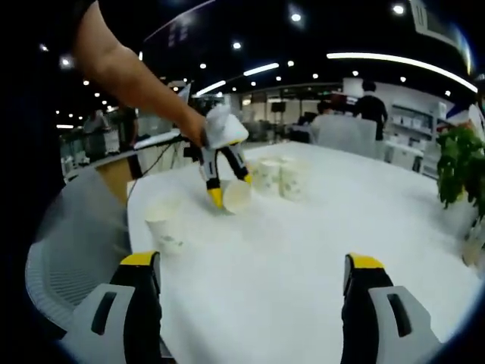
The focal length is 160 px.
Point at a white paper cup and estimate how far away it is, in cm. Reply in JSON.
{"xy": [295, 172], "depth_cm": 36.7}
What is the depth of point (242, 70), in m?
4.24
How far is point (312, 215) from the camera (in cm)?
33.0
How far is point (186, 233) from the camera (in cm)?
28.9
